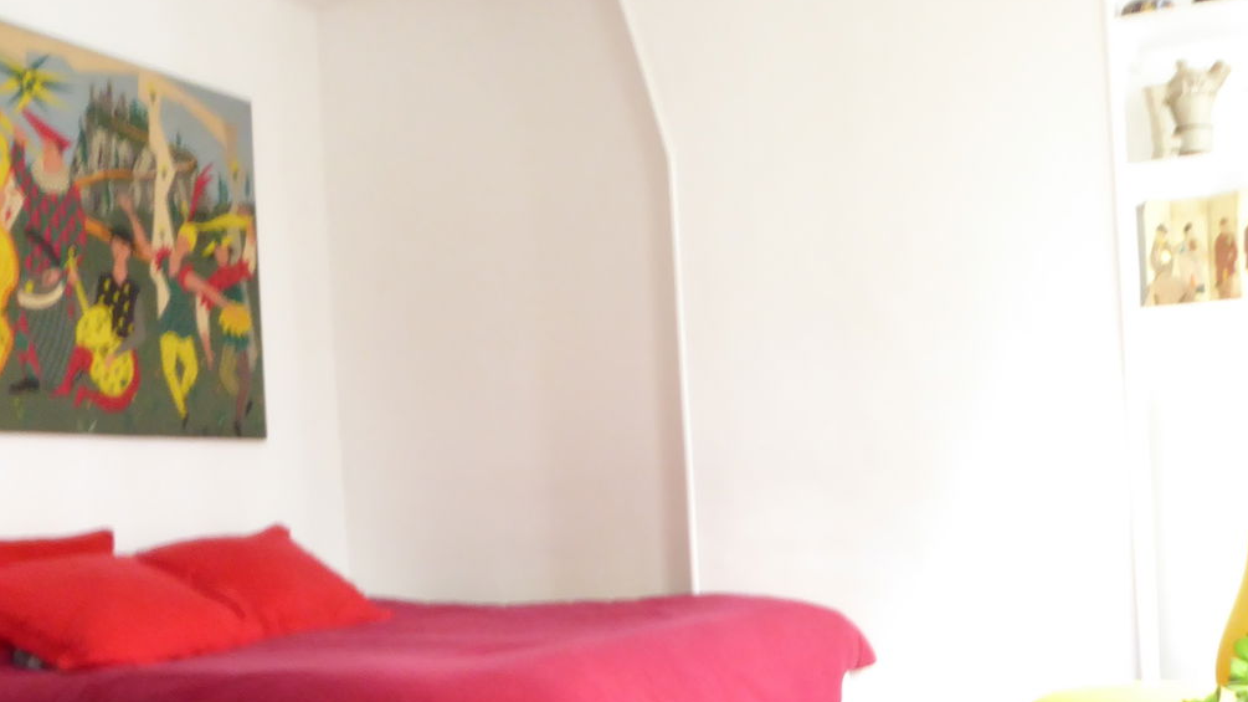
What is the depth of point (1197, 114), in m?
3.360
